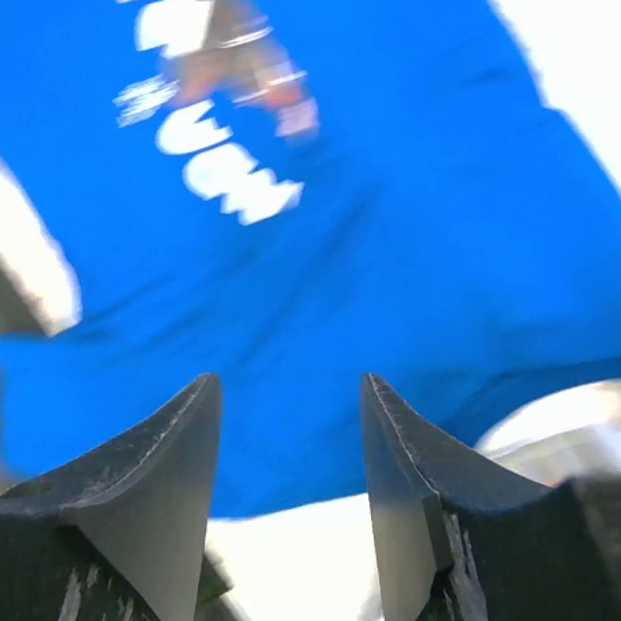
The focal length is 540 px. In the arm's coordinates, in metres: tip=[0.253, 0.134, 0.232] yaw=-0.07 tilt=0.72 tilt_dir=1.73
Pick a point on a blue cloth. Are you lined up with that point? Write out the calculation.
Blue cloth: at (459, 256)
Going straight down, the gripper lands at: (364, 290)
Gap right in the picture ≈ 0.061 m
Gap up in the picture ≈ 0.023 m
Picture right, in the arm's axes = (cos(yaw), sin(yaw)) = (cos(-0.07), sin(-0.07)) = (0.998, -0.070)
Picture up, in the arm's axes = (-sin(yaw), cos(yaw)) = (0.070, 0.998)
Move = gap right × picture right + gap up × picture up = 0.061 × (0.998, -0.070) + 0.023 × (0.070, 0.998) = (0.062, 0.019) m
Goal = tip + move = (0.253, 0.134) + (0.062, 0.019) = (0.315, 0.153) m
Distance to move = √(0.062² + 0.019²) = 0.065 m
Lined up (within 0.02 m)? 0.065 ≥ 0.02, so no
